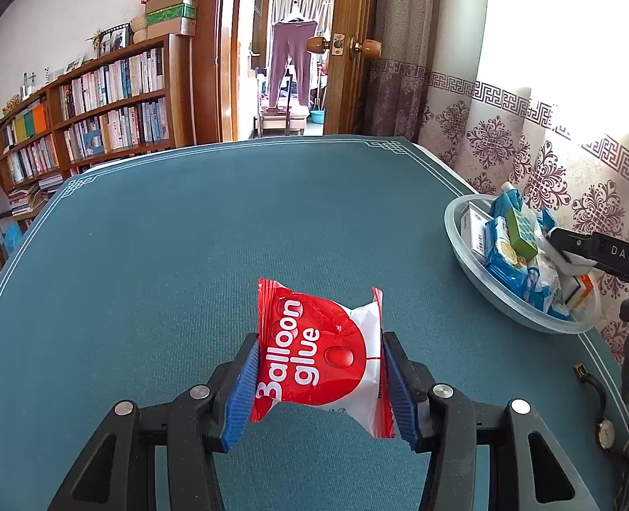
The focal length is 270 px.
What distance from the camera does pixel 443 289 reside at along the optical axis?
0.231 meters

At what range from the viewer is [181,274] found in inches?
9.05

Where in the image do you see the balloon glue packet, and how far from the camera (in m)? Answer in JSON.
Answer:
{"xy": [320, 350], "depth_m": 0.103}

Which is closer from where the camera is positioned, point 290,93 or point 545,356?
point 545,356

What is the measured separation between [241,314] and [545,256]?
11.24 inches

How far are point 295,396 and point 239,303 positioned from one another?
0.130 m

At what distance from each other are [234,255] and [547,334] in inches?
12.55

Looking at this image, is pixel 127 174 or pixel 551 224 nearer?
pixel 551 224

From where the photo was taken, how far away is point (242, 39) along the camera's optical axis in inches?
73.45

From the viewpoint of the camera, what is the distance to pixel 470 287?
234mm

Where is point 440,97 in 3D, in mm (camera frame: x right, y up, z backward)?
(364, 469, -647)

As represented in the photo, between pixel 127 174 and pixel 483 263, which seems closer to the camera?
pixel 483 263

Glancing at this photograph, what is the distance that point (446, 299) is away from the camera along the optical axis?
0.222 m

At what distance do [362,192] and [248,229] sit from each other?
16.2cm

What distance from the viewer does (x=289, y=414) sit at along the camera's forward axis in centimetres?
14.7

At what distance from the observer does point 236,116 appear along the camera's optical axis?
85.14 inches

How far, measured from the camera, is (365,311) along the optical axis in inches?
4.44

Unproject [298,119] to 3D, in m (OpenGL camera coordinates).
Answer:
(-0.207, 1.659, -3.049)
